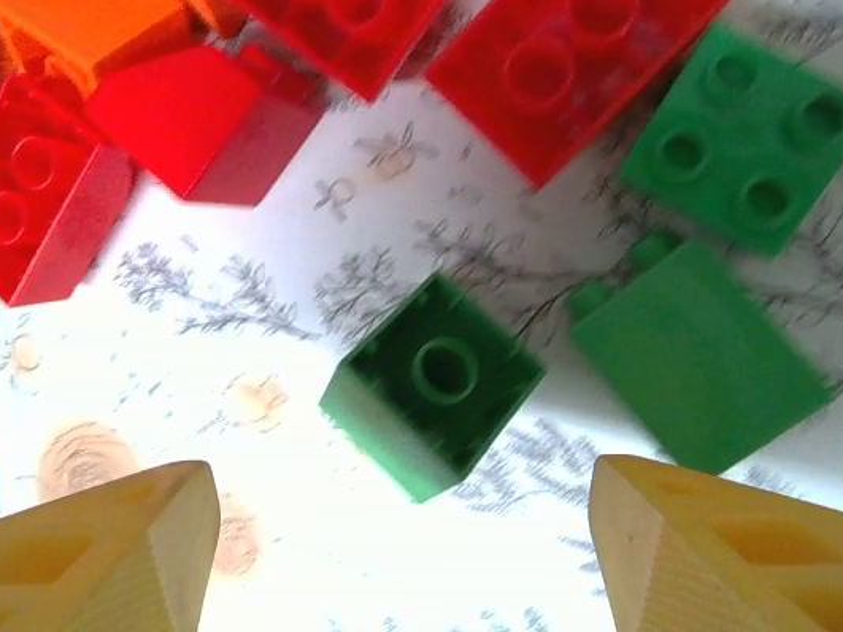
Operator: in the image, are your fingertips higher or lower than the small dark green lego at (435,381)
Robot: lower
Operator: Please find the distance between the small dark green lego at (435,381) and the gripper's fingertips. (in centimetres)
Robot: 3.4
